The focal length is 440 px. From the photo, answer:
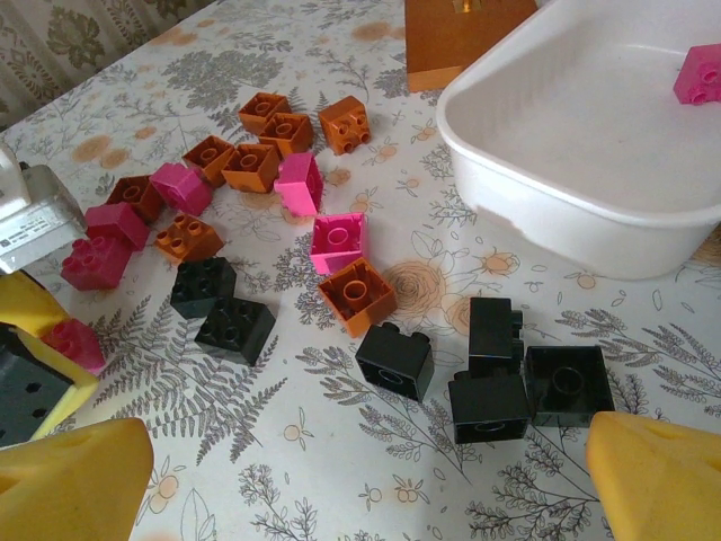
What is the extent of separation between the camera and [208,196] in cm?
33.9

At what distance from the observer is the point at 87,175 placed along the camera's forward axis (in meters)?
0.399

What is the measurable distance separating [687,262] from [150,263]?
1.119 ft

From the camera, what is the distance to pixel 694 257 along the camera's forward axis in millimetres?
240

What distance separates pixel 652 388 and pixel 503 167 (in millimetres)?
126

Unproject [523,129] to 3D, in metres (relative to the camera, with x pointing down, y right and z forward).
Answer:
(-0.103, 0.117, 0.320)

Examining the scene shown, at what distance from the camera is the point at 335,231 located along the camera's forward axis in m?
0.271

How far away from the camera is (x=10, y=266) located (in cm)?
19.7

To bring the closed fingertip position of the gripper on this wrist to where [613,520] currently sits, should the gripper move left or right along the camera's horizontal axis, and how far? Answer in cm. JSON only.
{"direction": "right", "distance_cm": 4.8}

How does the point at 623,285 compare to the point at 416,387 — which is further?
the point at 623,285

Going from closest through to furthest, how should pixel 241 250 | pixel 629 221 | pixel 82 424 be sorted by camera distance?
pixel 629 221, pixel 82 424, pixel 241 250

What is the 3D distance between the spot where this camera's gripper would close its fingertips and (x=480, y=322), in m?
0.125

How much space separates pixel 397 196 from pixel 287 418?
164 mm

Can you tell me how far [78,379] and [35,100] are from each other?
505 mm

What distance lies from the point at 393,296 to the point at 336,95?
240mm

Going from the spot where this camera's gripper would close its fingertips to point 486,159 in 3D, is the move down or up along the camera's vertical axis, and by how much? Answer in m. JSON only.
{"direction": "up", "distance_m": 0.091}

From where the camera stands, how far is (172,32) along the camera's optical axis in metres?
0.558

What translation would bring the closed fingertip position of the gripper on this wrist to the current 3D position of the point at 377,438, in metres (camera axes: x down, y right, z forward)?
(0.047, 0.006, 0.121)

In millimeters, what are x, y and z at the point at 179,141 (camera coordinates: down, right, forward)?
(-119, -170, 403)

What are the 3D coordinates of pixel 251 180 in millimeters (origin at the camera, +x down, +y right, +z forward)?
(-66, -82, 323)

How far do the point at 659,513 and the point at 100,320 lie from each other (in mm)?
315

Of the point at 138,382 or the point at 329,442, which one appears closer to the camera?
the point at 329,442

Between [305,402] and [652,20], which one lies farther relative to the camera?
[652,20]

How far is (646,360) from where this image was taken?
21.2cm

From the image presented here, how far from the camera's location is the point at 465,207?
292 mm

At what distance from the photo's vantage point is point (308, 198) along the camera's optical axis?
0.982 ft

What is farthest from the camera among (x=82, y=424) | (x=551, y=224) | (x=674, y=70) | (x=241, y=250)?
(x=674, y=70)
